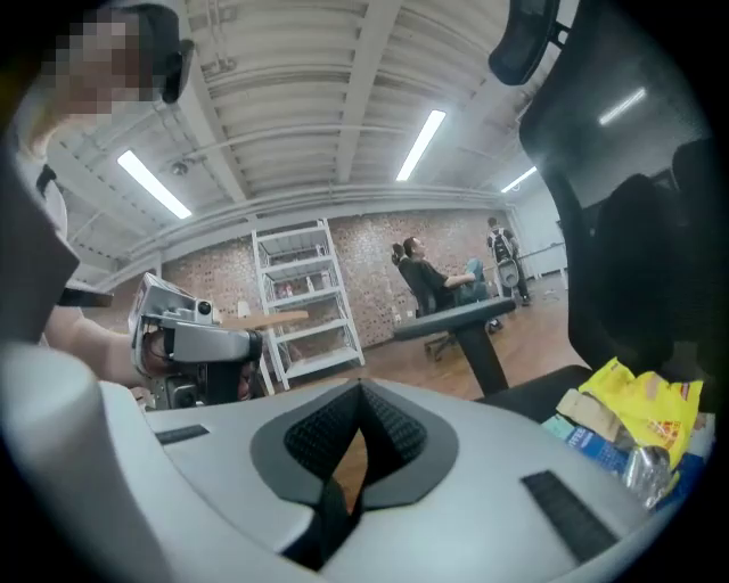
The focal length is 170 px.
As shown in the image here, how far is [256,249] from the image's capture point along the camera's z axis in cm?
193.3

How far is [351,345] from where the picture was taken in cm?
247.3

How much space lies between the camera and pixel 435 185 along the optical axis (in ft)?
10.845

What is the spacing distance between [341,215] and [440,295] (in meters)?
2.375

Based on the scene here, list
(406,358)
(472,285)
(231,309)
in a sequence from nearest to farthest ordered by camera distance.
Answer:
(472,285), (406,358), (231,309)

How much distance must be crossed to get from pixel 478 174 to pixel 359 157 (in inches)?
126.89

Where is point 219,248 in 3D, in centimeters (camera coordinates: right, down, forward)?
(-235.5, -72.9, 248.9)

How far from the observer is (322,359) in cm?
224.2

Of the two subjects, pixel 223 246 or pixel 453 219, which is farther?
pixel 453 219

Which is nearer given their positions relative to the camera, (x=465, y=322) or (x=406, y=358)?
(x=465, y=322)

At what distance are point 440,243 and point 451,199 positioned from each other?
1.426m

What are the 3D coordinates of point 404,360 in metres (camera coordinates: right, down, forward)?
(0.557, 0.791, 1.850)

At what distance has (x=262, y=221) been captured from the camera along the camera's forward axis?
8.970 ft

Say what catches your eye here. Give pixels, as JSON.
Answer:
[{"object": "yellow packet", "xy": [639, 416]}]

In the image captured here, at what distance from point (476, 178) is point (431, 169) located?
174.0 centimetres

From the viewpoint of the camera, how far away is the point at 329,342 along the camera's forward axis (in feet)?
8.428

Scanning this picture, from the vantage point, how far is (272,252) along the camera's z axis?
8.166 feet

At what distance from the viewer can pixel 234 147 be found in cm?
155.0
